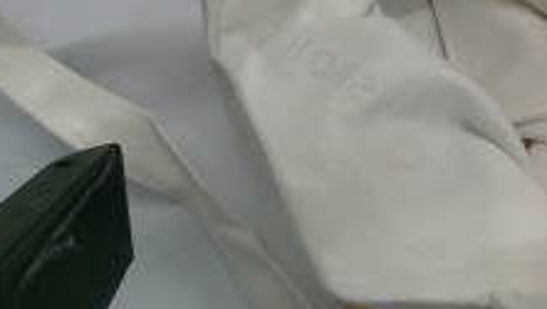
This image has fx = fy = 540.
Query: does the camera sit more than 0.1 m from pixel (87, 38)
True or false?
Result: True.
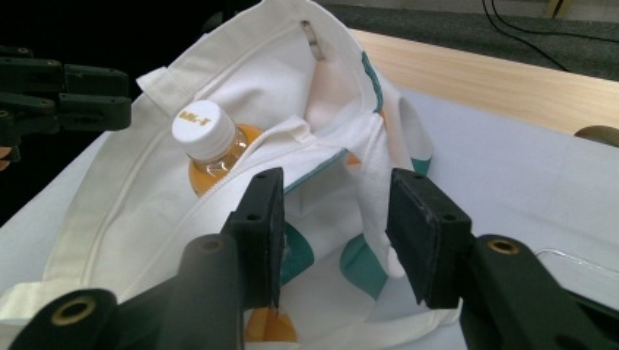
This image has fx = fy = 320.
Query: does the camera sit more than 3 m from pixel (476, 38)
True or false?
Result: False.
